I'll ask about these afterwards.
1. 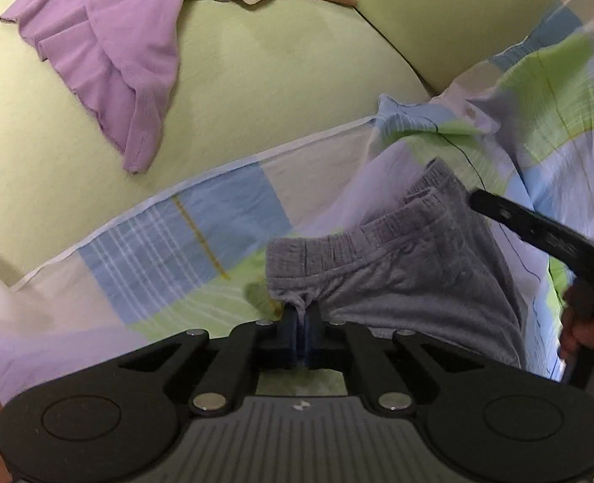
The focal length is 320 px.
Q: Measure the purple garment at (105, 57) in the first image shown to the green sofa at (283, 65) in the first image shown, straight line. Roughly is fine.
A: about 0.17 metres
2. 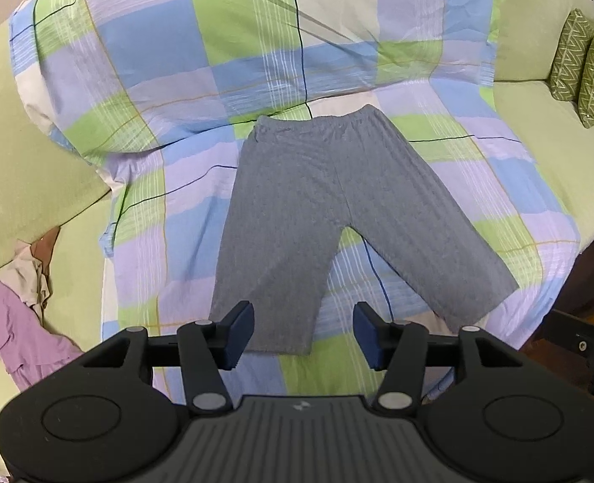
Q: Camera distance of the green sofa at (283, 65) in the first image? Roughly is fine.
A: about 0.27 metres
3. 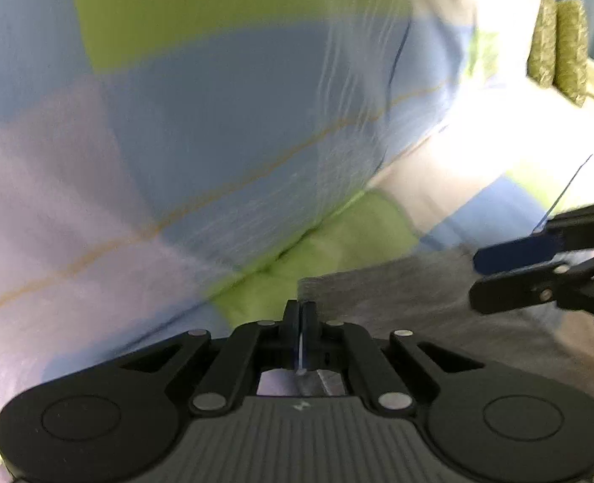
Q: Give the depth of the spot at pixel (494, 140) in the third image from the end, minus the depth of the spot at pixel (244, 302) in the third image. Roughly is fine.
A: 0.15 metres
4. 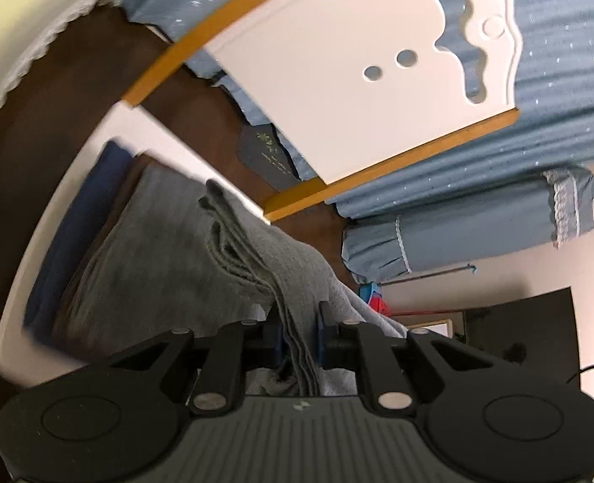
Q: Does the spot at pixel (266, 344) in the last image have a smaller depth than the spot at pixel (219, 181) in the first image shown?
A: yes
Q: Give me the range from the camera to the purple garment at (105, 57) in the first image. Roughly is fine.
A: about 0.19 metres
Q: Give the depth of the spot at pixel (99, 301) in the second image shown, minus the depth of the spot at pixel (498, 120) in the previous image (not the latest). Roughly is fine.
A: 0.18 metres
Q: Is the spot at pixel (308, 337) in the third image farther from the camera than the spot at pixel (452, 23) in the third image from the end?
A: no
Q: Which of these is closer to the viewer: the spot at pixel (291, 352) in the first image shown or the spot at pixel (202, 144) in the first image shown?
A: the spot at pixel (291, 352) in the first image shown
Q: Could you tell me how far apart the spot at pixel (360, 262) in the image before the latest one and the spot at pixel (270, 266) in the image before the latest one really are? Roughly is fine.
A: about 0.06 metres
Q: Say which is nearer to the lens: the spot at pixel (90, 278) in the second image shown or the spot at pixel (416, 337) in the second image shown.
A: the spot at pixel (416, 337) in the second image shown
